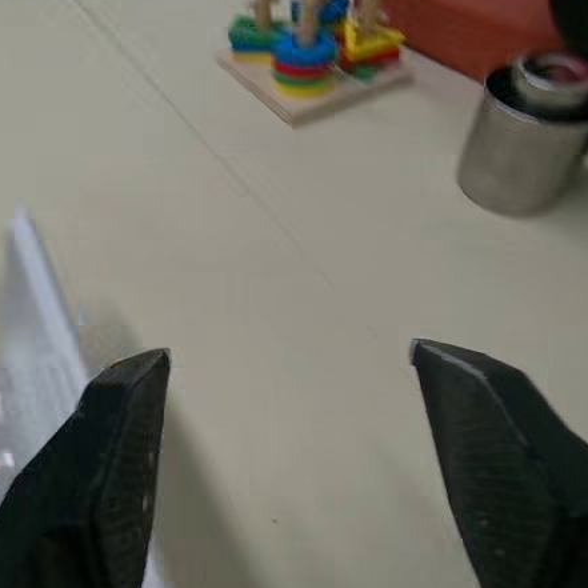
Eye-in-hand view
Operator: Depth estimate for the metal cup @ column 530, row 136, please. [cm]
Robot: About 30.9 cm from the camera.
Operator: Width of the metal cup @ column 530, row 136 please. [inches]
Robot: Best guess: 2.8 in.
